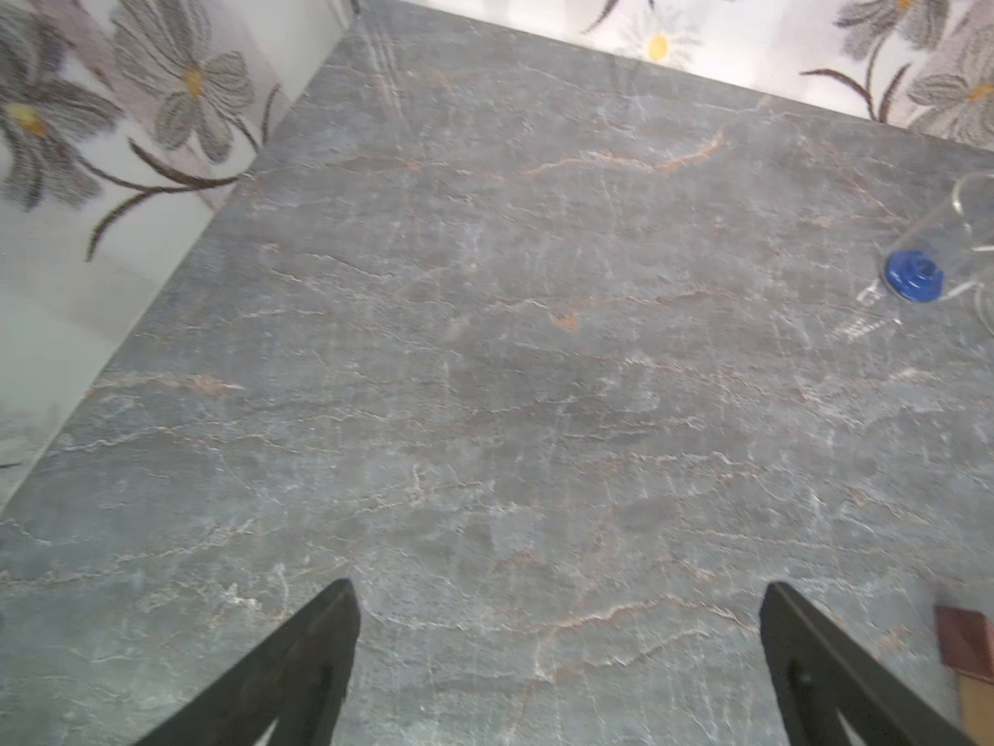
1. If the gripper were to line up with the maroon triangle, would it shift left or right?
right
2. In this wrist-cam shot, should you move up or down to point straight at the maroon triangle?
down
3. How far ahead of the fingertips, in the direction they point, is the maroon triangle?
66mm
